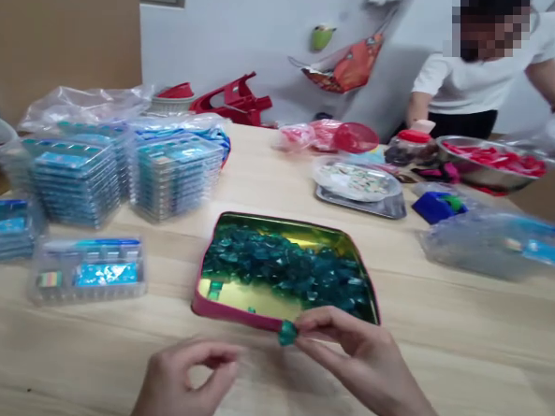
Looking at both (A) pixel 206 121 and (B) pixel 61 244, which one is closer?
(B) pixel 61 244

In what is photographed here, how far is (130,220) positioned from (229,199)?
0.755 feet

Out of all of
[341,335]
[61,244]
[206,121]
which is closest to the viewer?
[341,335]

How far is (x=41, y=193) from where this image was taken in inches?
15.67

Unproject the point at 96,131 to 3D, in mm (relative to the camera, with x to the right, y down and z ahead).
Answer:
(-334, -191, 475)

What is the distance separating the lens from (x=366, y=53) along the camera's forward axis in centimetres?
163.1

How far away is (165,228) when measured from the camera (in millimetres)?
527

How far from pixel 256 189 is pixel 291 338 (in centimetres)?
49.3

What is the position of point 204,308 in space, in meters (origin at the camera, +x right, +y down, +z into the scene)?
(-0.102, 0.183, 0.395)

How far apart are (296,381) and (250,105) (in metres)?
1.667

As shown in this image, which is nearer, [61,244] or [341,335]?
[341,335]

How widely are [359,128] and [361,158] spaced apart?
0.545 feet

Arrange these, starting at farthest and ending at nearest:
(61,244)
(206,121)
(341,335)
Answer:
(206,121)
(61,244)
(341,335)

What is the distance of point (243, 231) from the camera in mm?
537

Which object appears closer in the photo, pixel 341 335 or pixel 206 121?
pixel 341 335

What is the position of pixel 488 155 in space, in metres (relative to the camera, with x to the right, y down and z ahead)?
(0.691, -0.242, 1.240)

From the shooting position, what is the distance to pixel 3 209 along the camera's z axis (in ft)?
1.129

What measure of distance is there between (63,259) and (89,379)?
0.192 m

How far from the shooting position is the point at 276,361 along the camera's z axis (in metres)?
0.379

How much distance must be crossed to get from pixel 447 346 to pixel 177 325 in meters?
0.383

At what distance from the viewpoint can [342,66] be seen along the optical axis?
65.21 inches

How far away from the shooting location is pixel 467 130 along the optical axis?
1862 millimetres

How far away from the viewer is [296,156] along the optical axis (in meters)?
0.996
